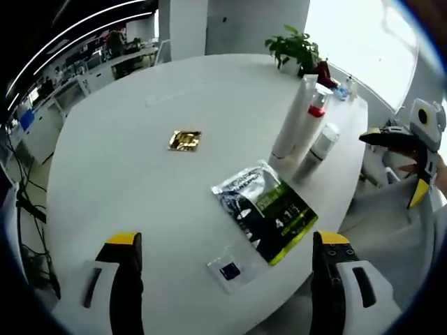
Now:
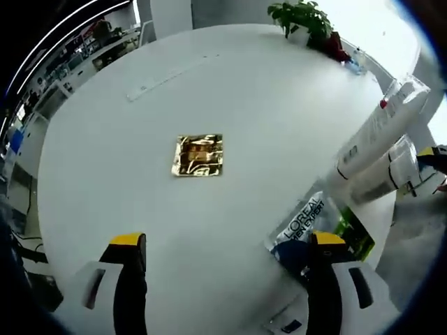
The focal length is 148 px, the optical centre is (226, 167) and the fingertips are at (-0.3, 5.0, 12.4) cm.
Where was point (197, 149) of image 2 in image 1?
[184, 137]
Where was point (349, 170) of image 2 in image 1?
[279, 151]
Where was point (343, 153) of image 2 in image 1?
[277, 141]
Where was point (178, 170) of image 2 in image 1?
[170, 147]
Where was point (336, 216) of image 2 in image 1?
[272, 184]
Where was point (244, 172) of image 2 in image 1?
[209, 152]
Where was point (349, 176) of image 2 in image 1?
[281, 155]
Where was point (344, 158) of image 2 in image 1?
[276, 144]
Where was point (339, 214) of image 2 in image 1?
[274, 183]
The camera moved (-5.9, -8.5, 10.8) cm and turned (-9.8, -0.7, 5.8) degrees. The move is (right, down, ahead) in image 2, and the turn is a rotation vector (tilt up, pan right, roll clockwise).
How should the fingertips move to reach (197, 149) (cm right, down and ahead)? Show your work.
Same point in image 1: (184, 137)
Lens distortion: small
With the camera's turn undone = (184, 137) rotated by (9.8, 0.7, -5.8) degrees = (180, 114)
Shift in y = 114 - 149 = -35 px
Pixels from centre = 114 - 167 = -53 px
Depth = (focal length * move down - pixels from centre * move ahead) / shift = (148 * (-8.5) - (-53) * 10.8) / (-35) = (-1258 - (-572.4)) / (-35) = -685.6 / (-35) = 19.6 cm
Right of the camera: about -4.0 cm
Down from the camera: about -2.5 cm
From the fingertips = (right, down, depth) - fingertips = (-4.0, -2.5, 19.6) - (-0.3, 5.0, 12.4) = (-3.7, -7.5, 7.2) cm
Between the fingers? no
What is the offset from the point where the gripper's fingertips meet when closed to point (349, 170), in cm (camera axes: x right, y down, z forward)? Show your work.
Same point in image 1: (279, 151)
Lens distortion: too large to triangulate
Estimated depth: about 13.0 cm
Right of the camera: about 14.5 cm
Down from the camera: about 0.4 cm
From the fingertips = (right, down, depth) - fingertips = (14.5, 0.4, 13.0) - (-0.3, 5.0, 12.4) = (14.8, -4.6, 0.6) cm
Between the fingers? no
